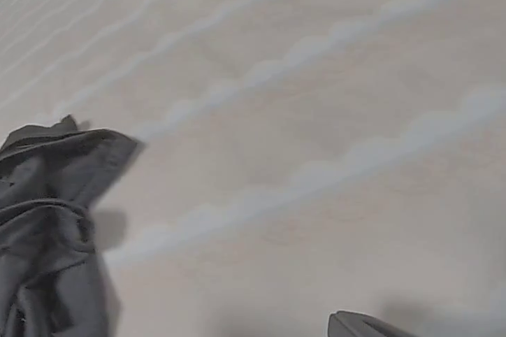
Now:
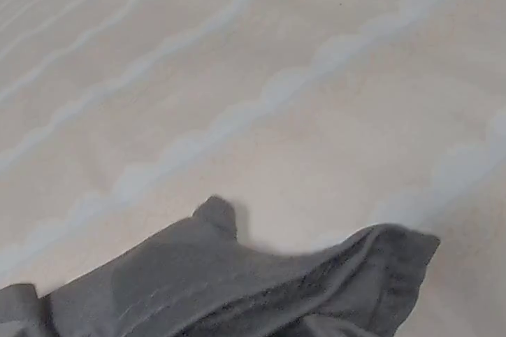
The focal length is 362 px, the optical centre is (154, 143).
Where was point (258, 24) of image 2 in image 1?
[145, 22]
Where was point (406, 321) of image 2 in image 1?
[110, 191]
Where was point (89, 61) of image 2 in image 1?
[68, 38]
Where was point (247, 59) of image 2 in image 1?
[127, 45]
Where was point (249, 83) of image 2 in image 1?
[120, 60]
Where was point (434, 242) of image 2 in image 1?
[137, 147]
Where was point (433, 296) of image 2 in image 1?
[129, 173]
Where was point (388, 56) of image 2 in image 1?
[185, 47]
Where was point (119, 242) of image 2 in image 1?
hidden
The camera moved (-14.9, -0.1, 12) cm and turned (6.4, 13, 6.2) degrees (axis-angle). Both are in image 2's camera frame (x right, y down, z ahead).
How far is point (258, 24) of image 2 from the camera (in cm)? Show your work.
Same point in image 1: (145, 22)
Lens distortion: too large to triangulate
Estimated depth ≈ 19.6 cm
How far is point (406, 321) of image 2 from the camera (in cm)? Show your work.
Same point in image 1: (110, 191)
Lens distortion: too large to triangulate
Estimated depth ≈ 9.2 cm
